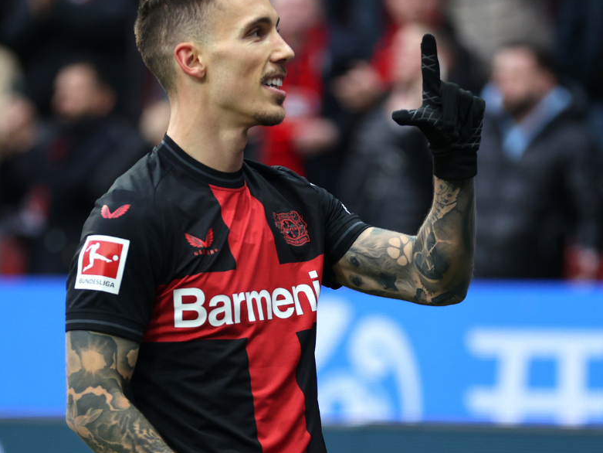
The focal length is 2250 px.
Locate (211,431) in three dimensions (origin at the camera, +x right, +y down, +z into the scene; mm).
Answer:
(-211, 478, 5251)

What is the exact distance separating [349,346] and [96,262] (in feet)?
25.9

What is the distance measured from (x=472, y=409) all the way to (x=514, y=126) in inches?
95.9

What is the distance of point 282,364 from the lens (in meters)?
5.44

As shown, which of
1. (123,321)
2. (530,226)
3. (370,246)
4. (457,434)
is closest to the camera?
(123,321)

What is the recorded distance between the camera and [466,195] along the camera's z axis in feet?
18.1

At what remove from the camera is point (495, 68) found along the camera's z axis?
14539 millimetres

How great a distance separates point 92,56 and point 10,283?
3.43m

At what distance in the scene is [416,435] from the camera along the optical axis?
8379 mm

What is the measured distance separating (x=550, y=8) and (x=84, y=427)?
12097mm

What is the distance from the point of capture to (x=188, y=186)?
5462mm

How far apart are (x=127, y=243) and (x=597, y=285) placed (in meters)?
8.26

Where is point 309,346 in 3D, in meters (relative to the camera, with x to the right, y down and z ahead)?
(0.02, 0.30, 5.62)

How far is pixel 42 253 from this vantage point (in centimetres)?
1595

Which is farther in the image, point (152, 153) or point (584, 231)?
point (584, 231)

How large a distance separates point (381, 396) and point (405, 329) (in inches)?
15.8

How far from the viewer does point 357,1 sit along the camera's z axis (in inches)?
689

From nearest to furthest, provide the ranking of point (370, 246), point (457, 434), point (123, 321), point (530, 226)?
1. point (123, 321)
2. point (370, 246)
3. point (457, 434)
4. point (530, 226)

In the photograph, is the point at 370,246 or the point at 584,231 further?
the point at 584,231

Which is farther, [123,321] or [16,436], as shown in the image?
[16,436]

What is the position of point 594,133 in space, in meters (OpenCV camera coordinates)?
(2.04, -0.65, 15.65)

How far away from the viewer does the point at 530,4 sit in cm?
1604

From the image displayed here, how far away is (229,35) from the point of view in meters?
5.42
